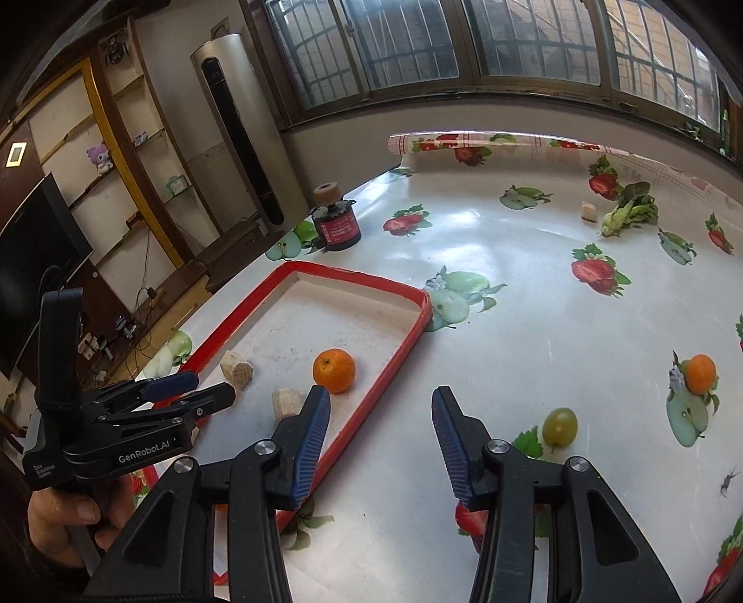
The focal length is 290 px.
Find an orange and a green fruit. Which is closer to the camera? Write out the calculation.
Orange: at (334, 369), depth ≈ 21.7 cm
Green fruit: at (561, 424), depth ≈ 14.7 cm
Comparison: 14.7 < 21.7
Answer: green fruit
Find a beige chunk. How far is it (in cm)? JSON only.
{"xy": [236, 369], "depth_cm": 24.8}
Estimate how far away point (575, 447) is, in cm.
15.0
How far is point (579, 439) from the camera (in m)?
0.15
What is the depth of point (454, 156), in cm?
49.2
